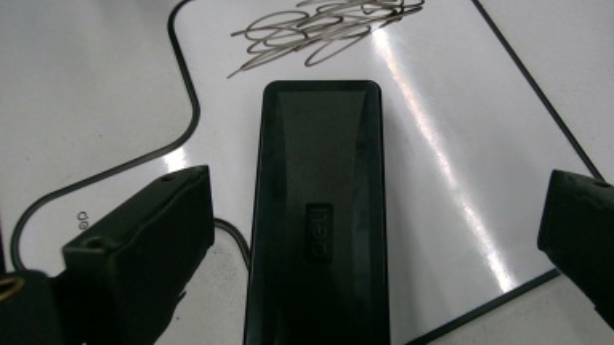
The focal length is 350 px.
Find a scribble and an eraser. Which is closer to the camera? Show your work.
Scribble: at (337, 20), depth ≈ 19.0 cm
Eraser: at (321, 193), depth ≈ 13.0 cm
Compare the depths: 13.0 < 19.0
Closer to the camera: eraser
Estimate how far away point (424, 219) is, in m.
0.15
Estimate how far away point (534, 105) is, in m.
0.17
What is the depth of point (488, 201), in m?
0.16
